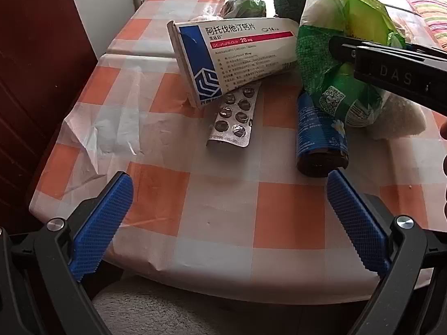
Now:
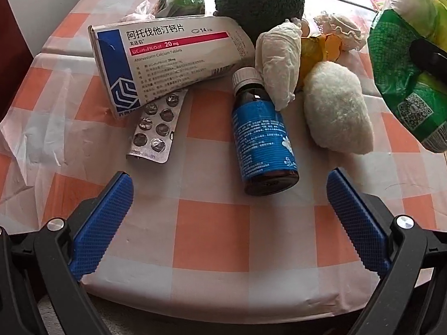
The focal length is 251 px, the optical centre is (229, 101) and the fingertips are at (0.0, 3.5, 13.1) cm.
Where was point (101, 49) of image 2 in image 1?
[184, 42]
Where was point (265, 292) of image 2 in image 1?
[340, 269]
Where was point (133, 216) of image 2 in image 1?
[212, 199]
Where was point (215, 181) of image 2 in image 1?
[289, 165]
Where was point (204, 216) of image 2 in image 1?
[282, 198]
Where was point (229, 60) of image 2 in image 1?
[296, 56]
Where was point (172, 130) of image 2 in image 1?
[250, 117]
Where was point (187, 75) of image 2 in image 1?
[262, 68]
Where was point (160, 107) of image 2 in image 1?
[238, 97]
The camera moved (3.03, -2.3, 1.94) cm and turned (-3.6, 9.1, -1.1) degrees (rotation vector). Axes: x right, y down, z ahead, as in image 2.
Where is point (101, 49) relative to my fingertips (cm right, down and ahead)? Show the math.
Match in image 1: (184, 42)
Lens distortion: too large to triangulate
Estimated depth ~ 17.3 cm
Right of the camera ~ -9.9 cm
Down from the camera ~ -4.0 cm
Offset = (right, down, depth) - fingertips = (-9.9, -4.0, 17.3) - (0.0, 3.5, 13.1) = (-9.9, -7.5, 4.2) cm
Would the fingertips close on that exact spot? no
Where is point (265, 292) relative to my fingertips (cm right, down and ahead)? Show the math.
Match in image 1: (340, 269)
Lens distortion: too large to triangulate
Estimated depth ~ 14.6 cm
Right of the camera ~ 2.6 cm
Down from the camera ~ 14.3 cm
Offset = (right, down, depth) - fingertips = (2.6, 14.3, 14.6) - (0.0, 3.5, 13.1) = (2.6, 10.8, 1.5) cm
Would the fingertips close on that exact spot? no
